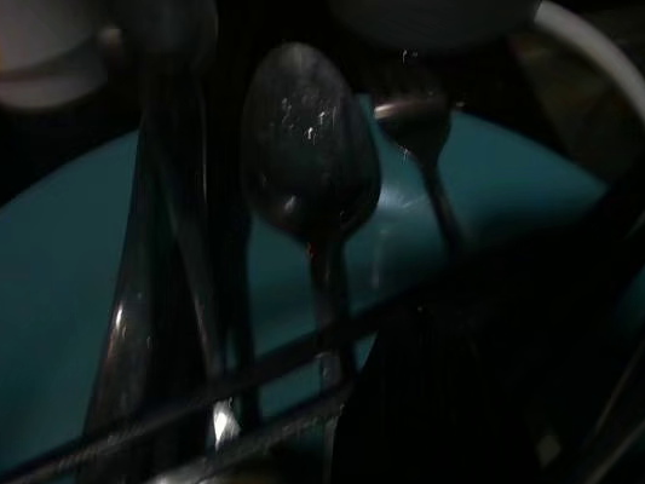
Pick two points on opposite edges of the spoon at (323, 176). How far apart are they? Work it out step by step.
Physical span ≈ 3.7 cm
Opposite edges: (256, 210), (374, 151)
Span in pixels = √((374 - 256)² + (210 - 151)²) = 132 px
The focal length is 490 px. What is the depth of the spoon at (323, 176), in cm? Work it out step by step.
Distance from the camera = focal length · physical span / span in pixels = 490 · 3.7 / 132 = 13.7 cm
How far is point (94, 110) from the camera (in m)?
0.212
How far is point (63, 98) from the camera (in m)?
0.203
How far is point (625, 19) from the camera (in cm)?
24.7
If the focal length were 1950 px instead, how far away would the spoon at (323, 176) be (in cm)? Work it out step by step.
Distance from the camera = focal length · physical span / span in pixels = 1950 · 3.7 / 132 = 54.7 cm
